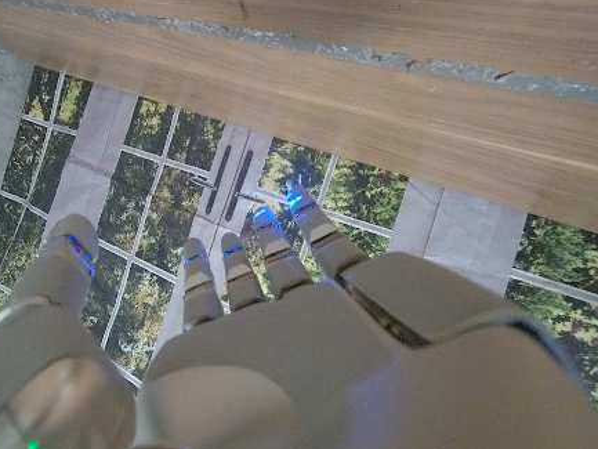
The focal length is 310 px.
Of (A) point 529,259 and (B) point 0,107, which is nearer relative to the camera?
(A) point 529,259

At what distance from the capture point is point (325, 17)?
0.771 ft

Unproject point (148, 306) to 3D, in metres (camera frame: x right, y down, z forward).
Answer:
(-0.293, 0.146, 0.556)

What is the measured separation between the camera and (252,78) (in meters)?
0.366

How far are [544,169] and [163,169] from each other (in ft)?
1.837

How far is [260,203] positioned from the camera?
0.540m

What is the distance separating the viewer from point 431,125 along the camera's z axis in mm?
335

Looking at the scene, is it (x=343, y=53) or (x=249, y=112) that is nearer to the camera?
(x=343, y=53)

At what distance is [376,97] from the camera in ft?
1.044

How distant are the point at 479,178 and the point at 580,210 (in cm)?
10.2

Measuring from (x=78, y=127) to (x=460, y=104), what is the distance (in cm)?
75.7

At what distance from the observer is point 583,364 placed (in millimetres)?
449

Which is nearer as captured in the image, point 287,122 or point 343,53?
point 343,53

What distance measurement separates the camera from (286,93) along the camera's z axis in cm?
37.3

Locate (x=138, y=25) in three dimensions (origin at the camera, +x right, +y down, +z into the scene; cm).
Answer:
(-18.5, -21.2, 33.0)

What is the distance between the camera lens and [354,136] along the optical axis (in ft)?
1.400

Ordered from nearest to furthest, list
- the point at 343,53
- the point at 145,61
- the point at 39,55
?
the point at 343,53, the point at 145,61, the point at 39,55

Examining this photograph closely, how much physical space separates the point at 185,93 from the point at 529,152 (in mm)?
451

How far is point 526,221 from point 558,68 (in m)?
0.307

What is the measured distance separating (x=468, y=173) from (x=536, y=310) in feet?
0.622

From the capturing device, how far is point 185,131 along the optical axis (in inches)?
23.12

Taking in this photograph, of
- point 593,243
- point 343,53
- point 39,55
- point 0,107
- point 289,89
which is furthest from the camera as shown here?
point 0,107

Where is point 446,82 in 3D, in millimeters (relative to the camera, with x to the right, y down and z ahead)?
(110, -101, 266)
